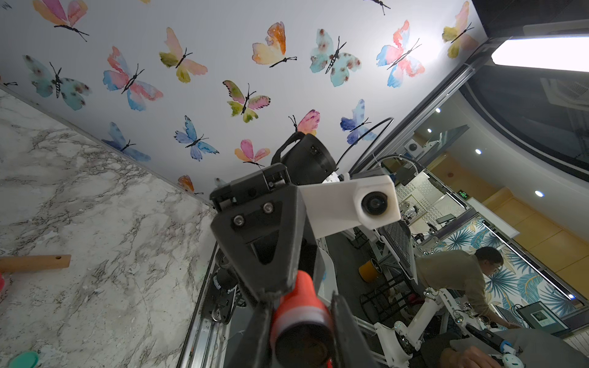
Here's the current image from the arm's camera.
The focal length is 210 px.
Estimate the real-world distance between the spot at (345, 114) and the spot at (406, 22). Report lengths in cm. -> 27.1
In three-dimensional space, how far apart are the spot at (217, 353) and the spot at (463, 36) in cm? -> 100.9
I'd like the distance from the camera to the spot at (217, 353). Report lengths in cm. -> 46.9
